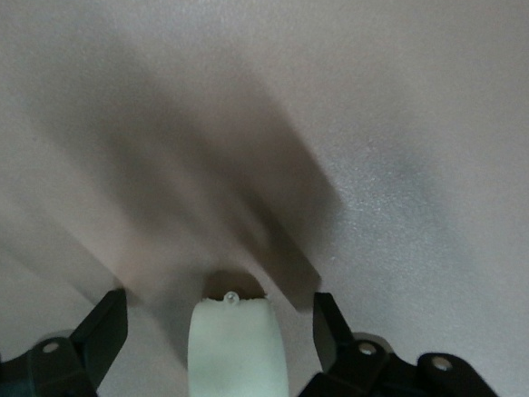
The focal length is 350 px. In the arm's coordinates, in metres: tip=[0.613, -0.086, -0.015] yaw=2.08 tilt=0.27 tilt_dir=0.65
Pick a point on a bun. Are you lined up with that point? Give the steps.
Bun: at (231, 347)
Spot straight below the gripper: (219, 316)
Error right in the picture ~ 0.005 m
Error up in the picture ~ 0.013 m, ignoring height (the point only appears below the landing spot because of the viewpoint)
Picture right, in the arm's axes = (cos(yaw), sin(yaw)) = (cos(2.08), sin(2.08)) = (-0.487, 0.873)
Picture up, in the arm's axes = (-sin(yaw), cos(yaw)) = (-0.873, -0.487)
Move = error right * picture right + error up * picture up = 0.005 * (-0.487, 0.873) + 0.013 * (-0.873, -0.487) = (-0.014, -0.002) m
New position = tip + move = (0.613, -0.086) + (-0.014, -0.002) = (0.599, -0.088) m
Length of the move = sqrt((-0.014)**2 + (-0.002)**2) = 0.014 m
Lined up (within 0.02 m)? 0.014 < 0.02, so yes
